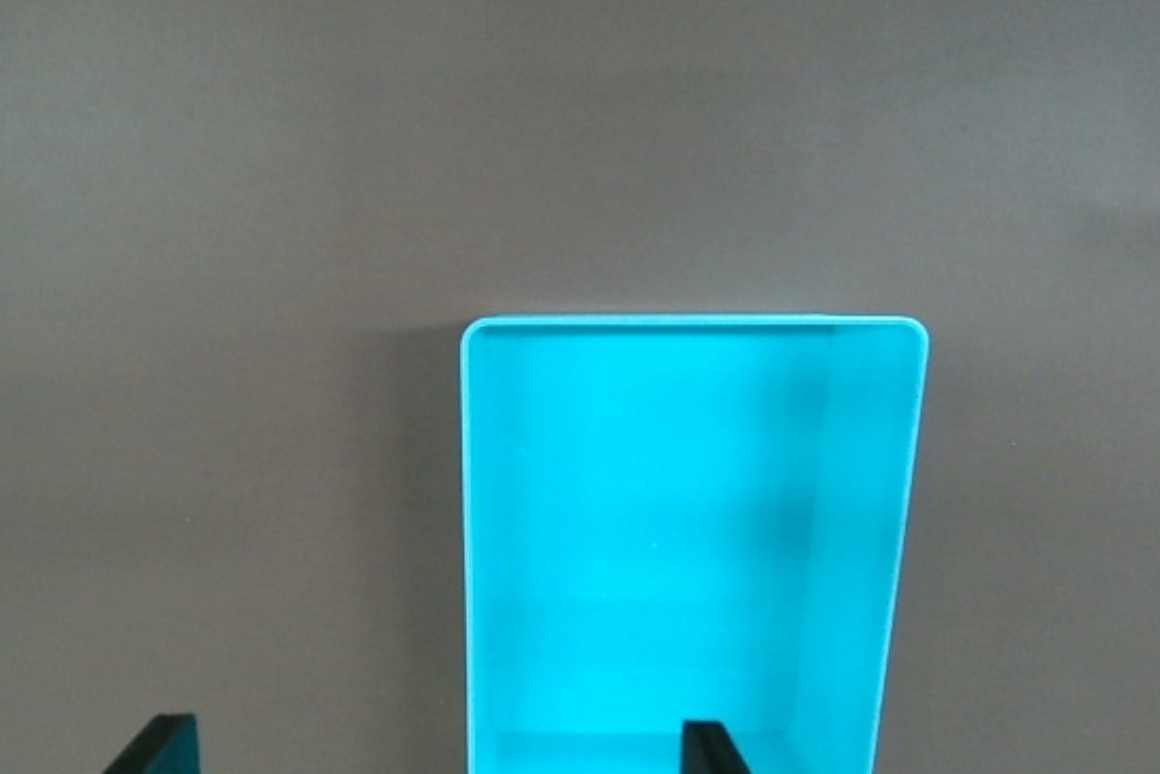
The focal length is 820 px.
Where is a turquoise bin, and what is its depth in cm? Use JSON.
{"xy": [688, 484], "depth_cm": 54.1}
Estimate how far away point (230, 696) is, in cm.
58.1
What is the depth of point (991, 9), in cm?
47.1
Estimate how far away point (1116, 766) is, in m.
0.591
